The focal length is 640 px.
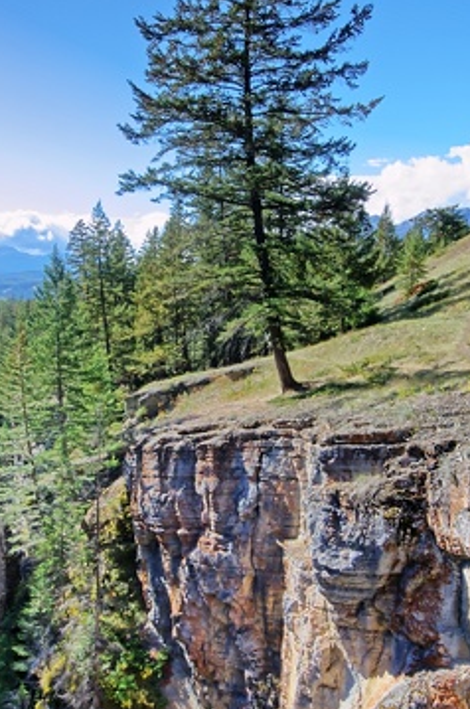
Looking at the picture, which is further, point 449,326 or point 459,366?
point 449,326

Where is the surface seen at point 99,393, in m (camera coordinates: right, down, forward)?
(-4.77, 1.42, 22.05)

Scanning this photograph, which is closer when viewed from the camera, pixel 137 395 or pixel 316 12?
pixel 316 12

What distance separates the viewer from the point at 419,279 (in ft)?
100

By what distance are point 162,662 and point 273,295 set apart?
12.4 m

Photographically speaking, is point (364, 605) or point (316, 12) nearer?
point (364, 605)

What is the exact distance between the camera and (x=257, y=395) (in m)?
19.1

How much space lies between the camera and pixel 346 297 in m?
17.2

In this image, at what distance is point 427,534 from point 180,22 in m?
13.9

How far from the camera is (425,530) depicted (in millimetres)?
11693

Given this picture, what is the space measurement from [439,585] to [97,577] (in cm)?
1345

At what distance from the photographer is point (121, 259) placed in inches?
1615

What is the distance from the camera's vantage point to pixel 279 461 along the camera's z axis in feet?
49.9

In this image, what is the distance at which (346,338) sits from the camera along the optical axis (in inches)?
907

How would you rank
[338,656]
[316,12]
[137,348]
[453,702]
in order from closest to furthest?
[453,702] → [338,656] → [316,12] → [137,348]

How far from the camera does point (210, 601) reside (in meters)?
17.2

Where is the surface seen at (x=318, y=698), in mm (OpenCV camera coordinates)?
(1928, 7980, 14384)

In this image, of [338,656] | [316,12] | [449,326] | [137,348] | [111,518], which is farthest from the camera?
[137,348]

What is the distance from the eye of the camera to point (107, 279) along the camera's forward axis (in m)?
36.8

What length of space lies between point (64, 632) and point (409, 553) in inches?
603

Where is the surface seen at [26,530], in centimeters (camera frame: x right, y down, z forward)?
(-844, 714, 2503)

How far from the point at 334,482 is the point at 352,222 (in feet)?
25.2

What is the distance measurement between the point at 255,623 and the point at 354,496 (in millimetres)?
6066
